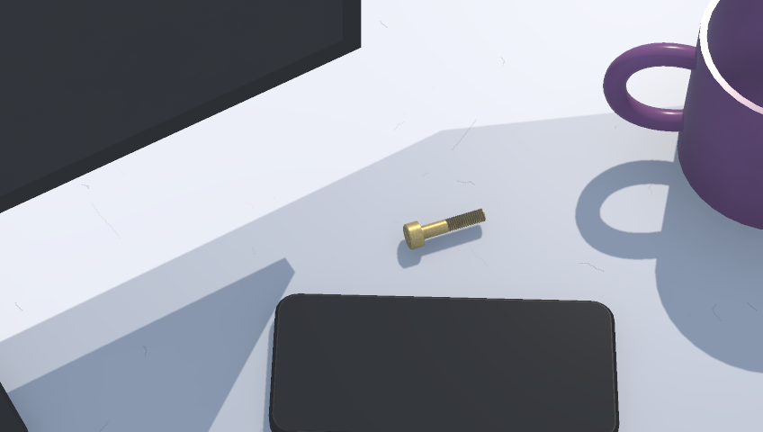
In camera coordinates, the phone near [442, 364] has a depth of 87.9 cm.
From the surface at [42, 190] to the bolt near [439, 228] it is 17.4 cm.
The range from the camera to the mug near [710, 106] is 89.3 cm.
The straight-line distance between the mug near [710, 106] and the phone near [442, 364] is 15.5 cm.
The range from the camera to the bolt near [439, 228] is 91.8 cm.
